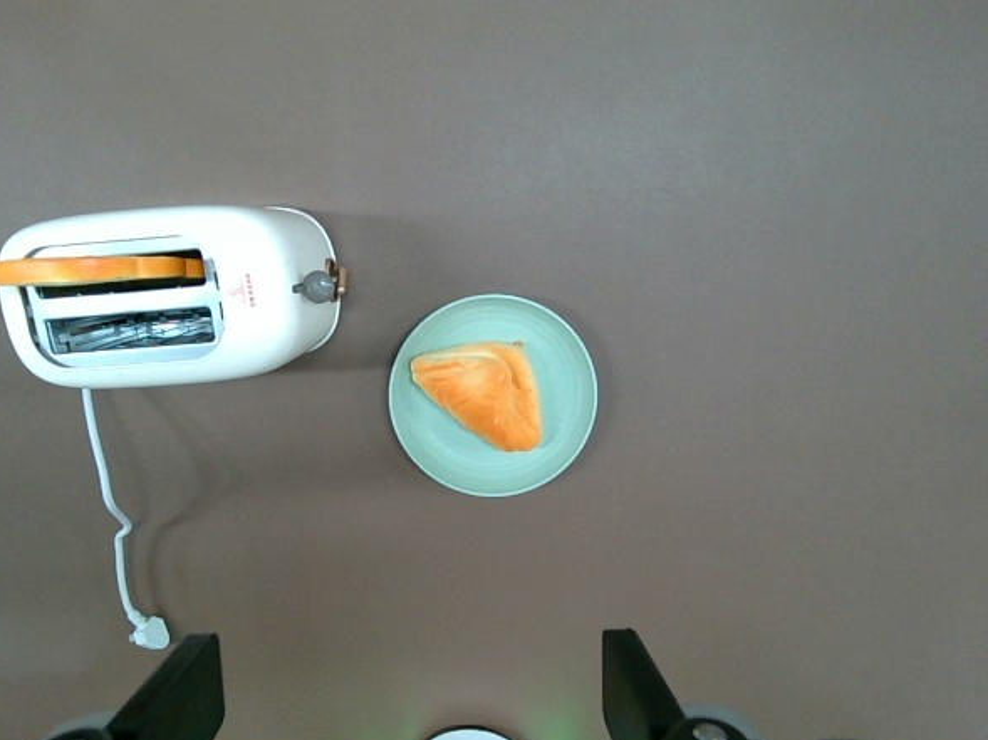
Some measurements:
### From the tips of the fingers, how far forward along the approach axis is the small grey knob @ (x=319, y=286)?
34.1 cm

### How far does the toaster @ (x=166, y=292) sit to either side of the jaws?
20.6 cm left

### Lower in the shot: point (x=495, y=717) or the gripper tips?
point (x=495, y=717)

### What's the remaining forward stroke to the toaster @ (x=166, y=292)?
33.1 cm

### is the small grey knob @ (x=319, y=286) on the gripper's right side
nope

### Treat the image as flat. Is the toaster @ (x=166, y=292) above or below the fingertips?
above

